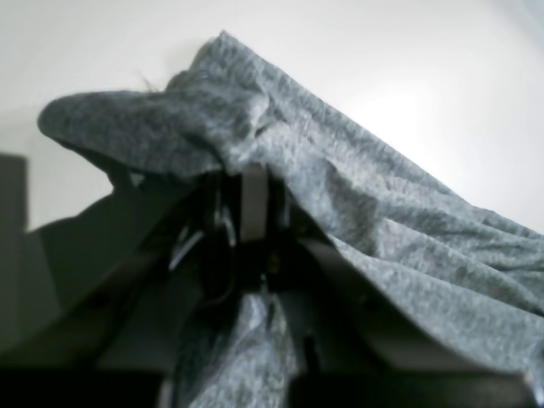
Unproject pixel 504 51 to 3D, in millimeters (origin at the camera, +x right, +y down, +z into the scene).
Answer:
(281, -185, 400)

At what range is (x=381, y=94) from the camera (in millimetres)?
266

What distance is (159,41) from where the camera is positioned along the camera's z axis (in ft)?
0.59

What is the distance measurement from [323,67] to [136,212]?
0.585 feet

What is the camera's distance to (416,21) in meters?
0.32

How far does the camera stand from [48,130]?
13.8cm

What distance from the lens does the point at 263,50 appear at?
8.47 inches

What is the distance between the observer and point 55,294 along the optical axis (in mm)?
127

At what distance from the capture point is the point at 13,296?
0.393 ft

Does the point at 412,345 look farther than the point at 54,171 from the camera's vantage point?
No

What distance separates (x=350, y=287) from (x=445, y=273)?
19.9cm

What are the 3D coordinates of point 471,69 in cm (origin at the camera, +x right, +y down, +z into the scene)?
(21.2, -14.3, 34.9)

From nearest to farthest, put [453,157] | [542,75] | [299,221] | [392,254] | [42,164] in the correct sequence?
[299,221]
[42,164]
[392,254]
[453,157]
[542,75]

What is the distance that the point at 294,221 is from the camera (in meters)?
0.09

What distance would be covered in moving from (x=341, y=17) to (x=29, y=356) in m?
0.29

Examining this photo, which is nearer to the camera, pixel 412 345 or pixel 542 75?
pixel 412 345

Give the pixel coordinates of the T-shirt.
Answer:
[385, 216]

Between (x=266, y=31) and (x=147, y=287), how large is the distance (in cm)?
21.0
